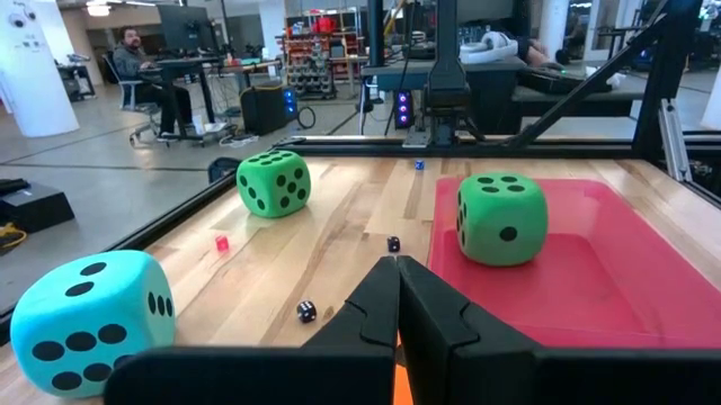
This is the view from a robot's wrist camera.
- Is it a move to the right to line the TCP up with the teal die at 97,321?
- No
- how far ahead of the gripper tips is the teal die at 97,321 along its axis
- About 106 millimetres.
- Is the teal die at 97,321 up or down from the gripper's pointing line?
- Down.
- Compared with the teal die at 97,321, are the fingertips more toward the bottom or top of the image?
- Top.
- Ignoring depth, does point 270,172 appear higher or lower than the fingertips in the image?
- Higher.
